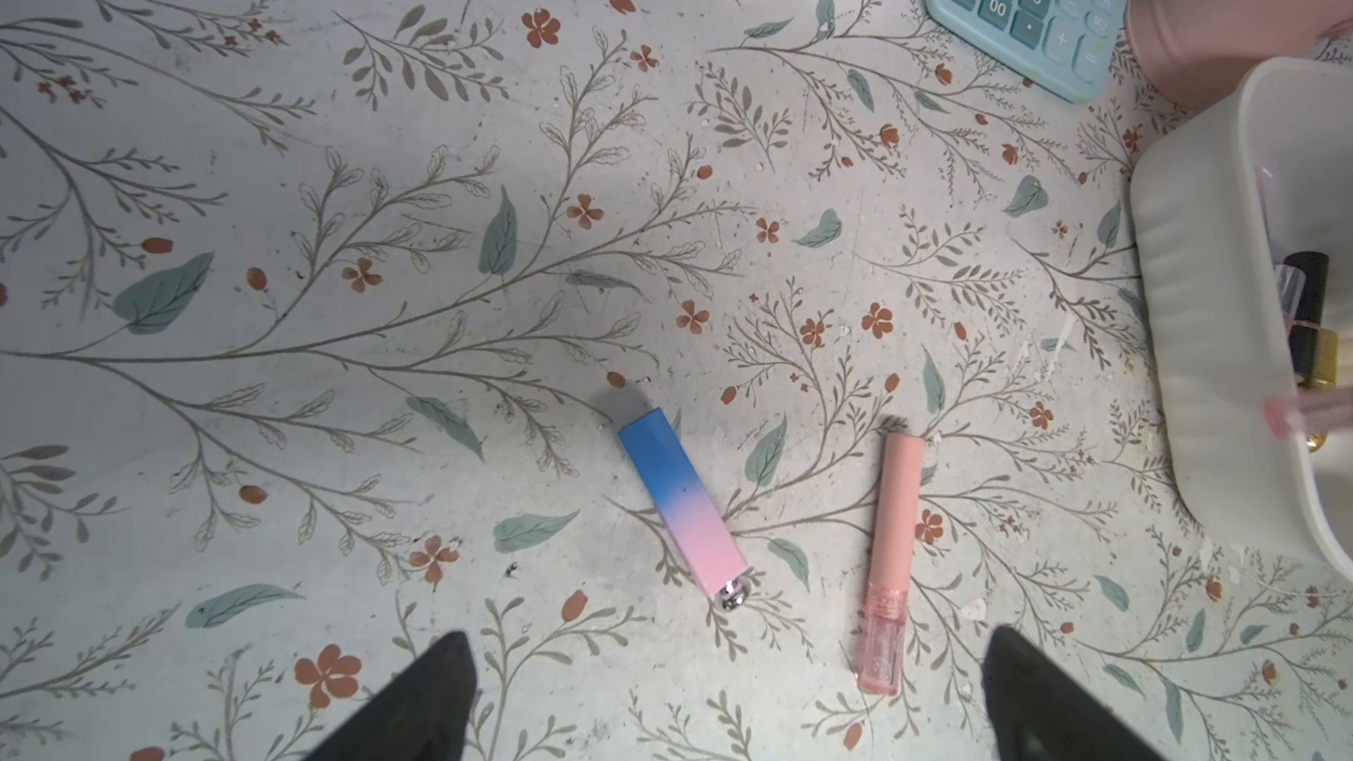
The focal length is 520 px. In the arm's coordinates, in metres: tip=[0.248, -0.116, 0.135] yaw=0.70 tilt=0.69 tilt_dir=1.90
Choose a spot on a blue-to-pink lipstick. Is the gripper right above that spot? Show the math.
Blue-to-pink lipstick: at (683, 509)
Going straight down, the gripper lands at: (640, 547)
Error right in the image ~ 0.013 m
Error up in the image ~ 0.015 m
Image right, in the arm's axes = (cos(yaw), sin(yaw)) = (cos(0.70), sin(0.70)) = (0.765, 0.644)
Image up, in the arm's axes = (-sin(yaw), cos(yaw)) = (-0.644, 0.765)
Move = error right * image right + error up * image up = 0.013 * (0.765, 0.644) + 0.015 * (-0.644, 0.765) = (0.000, 0.020) m
New position = tip + move = (0.248, -0.116) + (0.000, 0.020) = (0.248, -0.096) m
Length of the move = sqrt(0.000**2 + 0.020**2) = 0.02000 m
Lined up (within 0.02 m)? 0.02000 >= 0.02, so no
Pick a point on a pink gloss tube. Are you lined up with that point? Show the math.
Pink gloss tube: at (889, 558)
Going straight down, the gripper lands at: (640, 547)
Error right in the image ~ 0.109 m
Error up in the image ~ -0.008 m
Image right, in the arm's axes = (cos(yaw), sin(yaw)) = (cos(0.70), sin(0.70)) = (0.765, 0.644)
Image up, in the arm's axes = (-sin(yaw), cos(yaw)) = (-0.644, 0.765)
Move = error right * image right + error up * image up = 0.109 * (0.765, 0.644) + (-0.008) * (-0.644, 0.765) = (0.089, 0.064) m
New position = tip + move = (0.248, -0.116) + (0.089, 0.064) = (0.337, -0.052) m
Length of the move = sqrt(0.089**2 + 0.064**2) = 0.110 m
Lined up (within 0.02 m)? 0.110 >= 0.02, so no
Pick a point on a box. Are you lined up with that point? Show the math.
Box: at (1215, 349)
Going straight down, the gripper lands at: (640, 547)
Error right in the image ~ 0.266 m
Error up in the image ~ 0.080 m
Image right, in the arm's axes = (cos(yaw), sin(yaw)) = (cos(0.70), sin(0.70)) = (0.765, 0.644)
Image up, in the arm's axes = (-sin(yaw), cos(yaw)) = (-0.644, 0.765)
Move = error right * image right + error up * image up = 0.266 * (0.765, 0.644) + 0.080 * (-0.644, 0.765) = (0.152, 0.233) m
New position = tip + move = (0.248, -0.116) + (0.152, 0.233) = (0.400, 0.117) m
Length of the move = sqrt(0.152**2 + 0.233**2) = 0.278 m
Lined up (within 0.02 m)? 0.278 >= 0.02, so no
